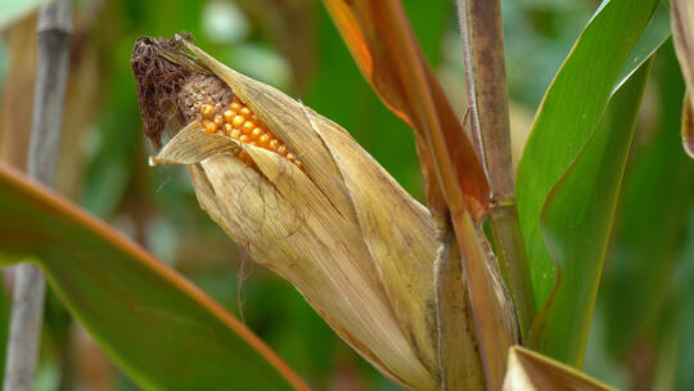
The width across the corn cob works out to 1.6 inches.
The real width of the husk leaf @ (324, 227) is roughly 2.6 inches.
Measured from the camera, the husk leaf @ (324, 227) is 23.8 inches away.
